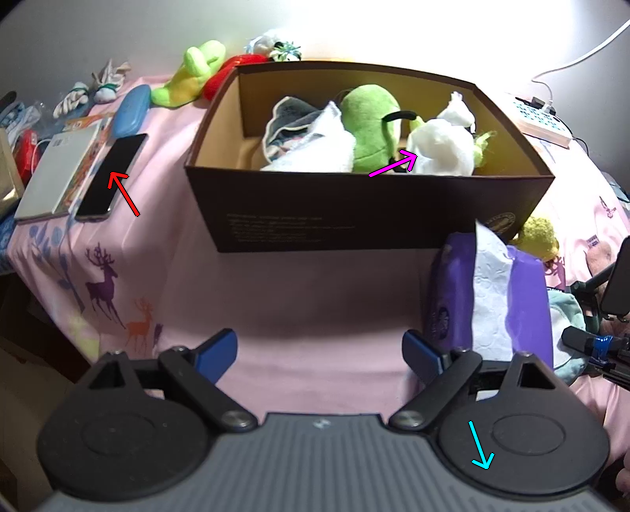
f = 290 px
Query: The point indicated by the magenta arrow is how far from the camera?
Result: The camera is separated from the point indicated by the magenta arrow by 30.2 cm.
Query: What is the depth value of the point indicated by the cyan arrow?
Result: The estimated depth of the point indicated by the cyan arrow from the camera is 4.1 cm.
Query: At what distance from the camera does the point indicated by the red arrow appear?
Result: The point indicated by the red arrow is at a depth of 34.1 cm.
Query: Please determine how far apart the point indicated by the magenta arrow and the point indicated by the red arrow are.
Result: A straight line from the point indicated by the magenta arrow to the point indicated by the red arrow would be 42.1 cm long.
